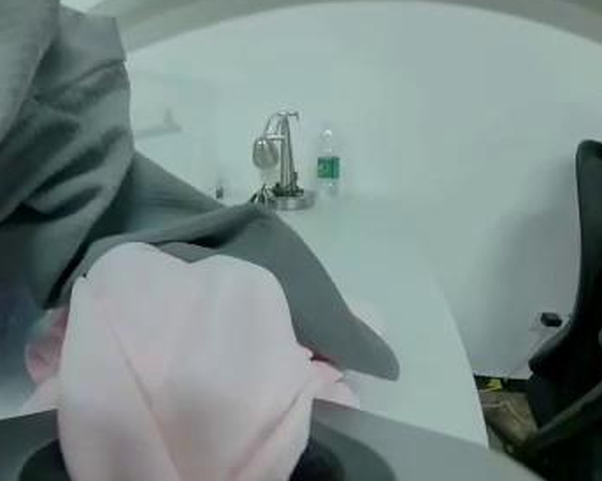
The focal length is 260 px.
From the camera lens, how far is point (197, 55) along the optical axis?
745mm

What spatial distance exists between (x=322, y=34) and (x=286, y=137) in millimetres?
333

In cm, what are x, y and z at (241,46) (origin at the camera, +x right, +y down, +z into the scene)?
(-14.5, -60.2, 72.4)

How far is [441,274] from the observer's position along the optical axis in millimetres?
908

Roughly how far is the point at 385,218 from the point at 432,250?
12.05 inches

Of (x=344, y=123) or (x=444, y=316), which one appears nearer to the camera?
(x=444, y=316)

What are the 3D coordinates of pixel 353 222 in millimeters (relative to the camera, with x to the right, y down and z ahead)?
(124, -44, 653)

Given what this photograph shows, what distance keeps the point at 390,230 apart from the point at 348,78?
45.2cm

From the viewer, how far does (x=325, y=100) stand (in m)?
0.765

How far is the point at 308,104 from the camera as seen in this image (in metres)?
0.776

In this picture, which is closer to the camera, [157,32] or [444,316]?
[444,316]

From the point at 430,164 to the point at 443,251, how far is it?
0.279 meters

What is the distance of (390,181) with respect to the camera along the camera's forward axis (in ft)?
2.722

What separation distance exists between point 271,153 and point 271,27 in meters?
0.471

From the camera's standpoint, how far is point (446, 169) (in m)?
0.783

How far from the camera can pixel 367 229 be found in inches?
24.20

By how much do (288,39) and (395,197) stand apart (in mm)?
559

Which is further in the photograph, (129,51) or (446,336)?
(129,51)

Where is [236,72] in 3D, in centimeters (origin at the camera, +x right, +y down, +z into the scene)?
(-17.3, -53.2, 75.9)

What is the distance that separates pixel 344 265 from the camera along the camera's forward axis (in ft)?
1.463

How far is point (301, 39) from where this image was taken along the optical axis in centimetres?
70.2
